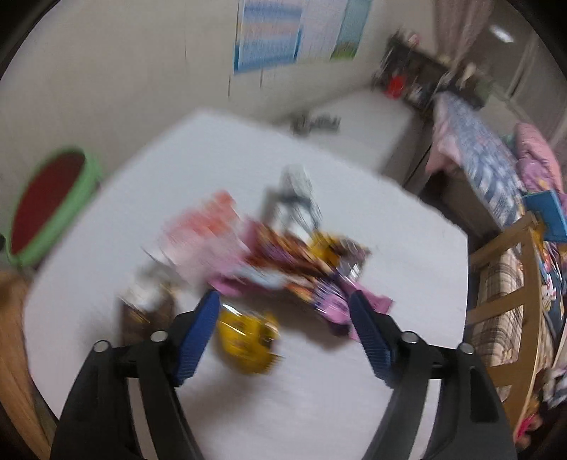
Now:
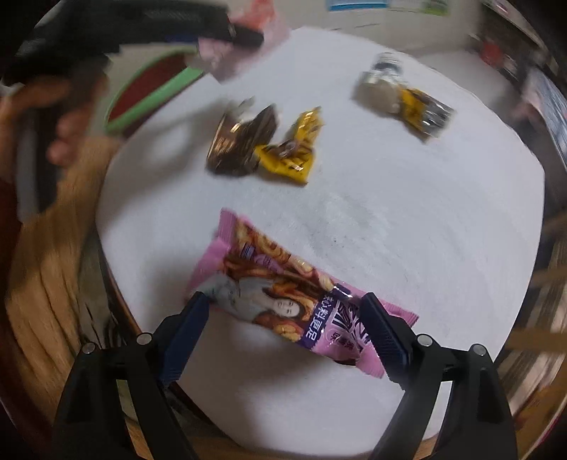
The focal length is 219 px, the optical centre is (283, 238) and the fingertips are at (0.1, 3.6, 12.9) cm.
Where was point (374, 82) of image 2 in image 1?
[280, 233]
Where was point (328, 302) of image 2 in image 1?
out of view
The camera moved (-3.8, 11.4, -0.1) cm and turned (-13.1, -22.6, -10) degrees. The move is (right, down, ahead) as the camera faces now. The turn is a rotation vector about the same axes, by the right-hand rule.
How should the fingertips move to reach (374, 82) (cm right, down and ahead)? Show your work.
Match in image 1: (280, 233)
Lens distortion: too large to triangulate
Estimated depth ~ 18.3 cm
Right of the camera ~ 10.1 cm
Down from the camera ~ -17.6 cm
From the fingertips = (right, down, depth) - fingertips = (10.1, -17.6, 18.3) - (0.1, 3.6, 12.9) = (10.0, -21.2, 5.4) cm
Would closing now pinch that exact spot? no
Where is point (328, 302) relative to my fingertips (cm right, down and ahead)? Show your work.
Match in image 1: out of view, so can't triangulate
Estimated depth ~ 14.2 cm
Right of the camera ~ 3.0 cm
Down from the camera ~ 4.3 cm
From the fingertips = (right, down, depth) - fingertips = (3.0, 4.3, 14.2) - (0.1, 3.6, 12.9) = (2.9, 0.7, 1.3) cm
Would closing now pinch that exact spot? maybe
